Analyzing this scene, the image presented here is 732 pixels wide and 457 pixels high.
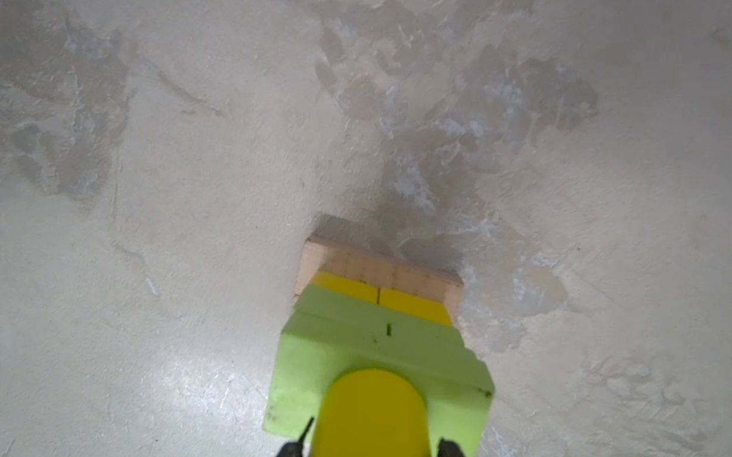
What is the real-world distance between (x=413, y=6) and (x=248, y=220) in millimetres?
120

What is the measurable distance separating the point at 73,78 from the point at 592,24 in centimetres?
24.0

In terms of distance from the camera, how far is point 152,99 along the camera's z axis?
19.4 centimetres

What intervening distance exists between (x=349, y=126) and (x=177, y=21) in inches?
3.54

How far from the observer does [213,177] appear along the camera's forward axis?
7.76 inches

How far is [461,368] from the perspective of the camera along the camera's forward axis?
11.4 centimetres

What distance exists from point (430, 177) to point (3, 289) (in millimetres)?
227

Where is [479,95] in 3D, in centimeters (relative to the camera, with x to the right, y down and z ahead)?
(5.2, -5.6, 18.5)

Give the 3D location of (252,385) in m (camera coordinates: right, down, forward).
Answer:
(-0.059, 0.077, 0.210)

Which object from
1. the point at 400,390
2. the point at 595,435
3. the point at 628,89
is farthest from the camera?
the point at 595,435

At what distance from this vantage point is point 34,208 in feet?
0.672

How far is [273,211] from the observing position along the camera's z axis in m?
0.197

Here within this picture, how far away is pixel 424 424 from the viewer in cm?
9.3

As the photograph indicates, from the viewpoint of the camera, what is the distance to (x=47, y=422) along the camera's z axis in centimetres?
22.0

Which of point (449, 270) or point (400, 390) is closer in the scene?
point (400, 390)

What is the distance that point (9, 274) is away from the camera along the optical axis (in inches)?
8.28

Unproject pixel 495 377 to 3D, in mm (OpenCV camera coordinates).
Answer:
(65, 71, 201)

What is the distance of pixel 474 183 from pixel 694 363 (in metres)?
0.138

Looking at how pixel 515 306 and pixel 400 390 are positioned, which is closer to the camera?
pixel 400 390

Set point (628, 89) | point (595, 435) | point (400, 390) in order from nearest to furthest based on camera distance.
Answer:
1. point (400, 390)
2. point (628, 89)
3. point (595, 435)

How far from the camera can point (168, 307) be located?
0.679 feet

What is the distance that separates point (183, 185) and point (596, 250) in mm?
201
